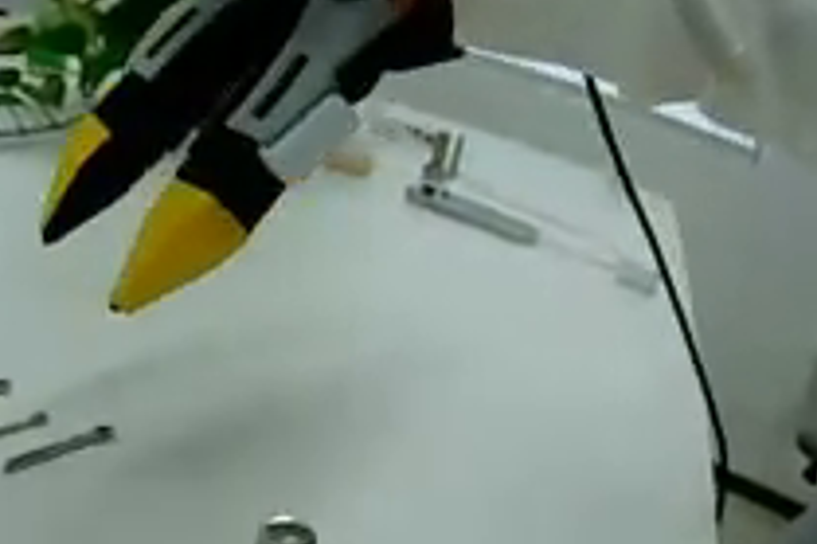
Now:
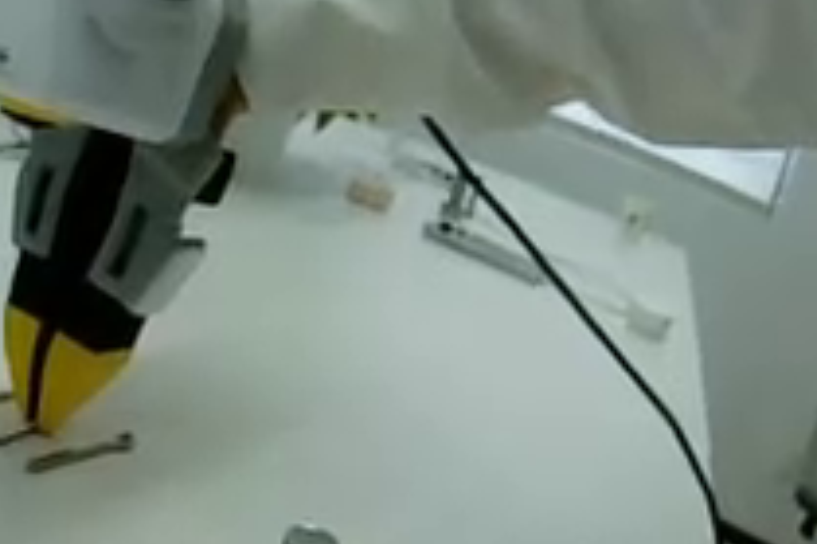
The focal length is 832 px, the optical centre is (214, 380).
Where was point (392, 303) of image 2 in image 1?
[376, 271]
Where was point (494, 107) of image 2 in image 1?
moved
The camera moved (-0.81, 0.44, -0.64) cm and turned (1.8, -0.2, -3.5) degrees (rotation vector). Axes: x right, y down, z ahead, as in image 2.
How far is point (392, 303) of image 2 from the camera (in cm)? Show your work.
Match in image 1: (376, 271)
Lens distortion: small
Corrected for the turn = (376, 271) rotated by (-1.8, 0.2, 3.5) degrees = (384, 308)
Shift in x = 384 − 392 = -8 px, too small to triangulate
Estimated depth ≈ 61.9 cm
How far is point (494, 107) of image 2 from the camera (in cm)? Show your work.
Match in image 1: it moved, so can't triangulate
Estimated depth ≈ 27.0 cm
